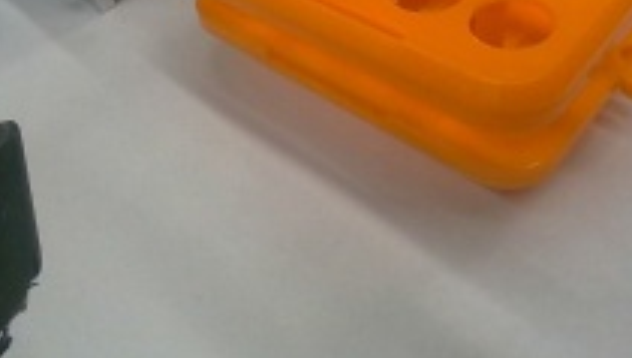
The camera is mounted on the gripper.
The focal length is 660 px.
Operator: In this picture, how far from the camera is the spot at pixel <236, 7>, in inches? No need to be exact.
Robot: Maybe 7 in.
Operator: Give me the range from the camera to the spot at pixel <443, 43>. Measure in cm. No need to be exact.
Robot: It's about 14 cm away.
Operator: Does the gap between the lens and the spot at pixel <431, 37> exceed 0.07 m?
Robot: yes
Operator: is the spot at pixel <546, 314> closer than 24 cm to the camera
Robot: yes
